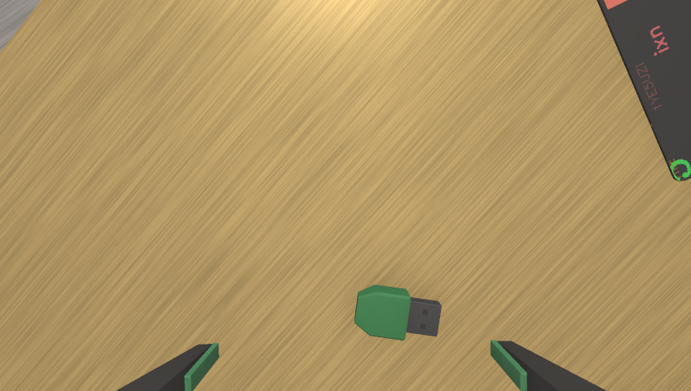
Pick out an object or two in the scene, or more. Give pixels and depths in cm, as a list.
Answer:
- USB stick [395,313]: 11.4 cm

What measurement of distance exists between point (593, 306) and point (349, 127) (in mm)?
116

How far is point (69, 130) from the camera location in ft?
0.401

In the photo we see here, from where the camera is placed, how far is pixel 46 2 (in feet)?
0.393

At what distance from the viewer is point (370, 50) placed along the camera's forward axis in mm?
118

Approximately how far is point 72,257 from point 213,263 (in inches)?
2.21

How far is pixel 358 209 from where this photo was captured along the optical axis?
0.121m

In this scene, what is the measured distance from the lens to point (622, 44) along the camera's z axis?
0.115 m

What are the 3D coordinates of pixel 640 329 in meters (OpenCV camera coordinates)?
(0.113, 0.052, 0.121)

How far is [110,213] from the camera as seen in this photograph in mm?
124

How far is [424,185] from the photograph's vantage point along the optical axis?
120 millimetres

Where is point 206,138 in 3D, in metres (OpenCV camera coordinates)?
(-0.053, -0.022, 0.121)

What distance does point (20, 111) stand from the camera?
0.401ft

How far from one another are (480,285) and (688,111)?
99 millimetres

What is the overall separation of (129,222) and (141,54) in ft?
0.213
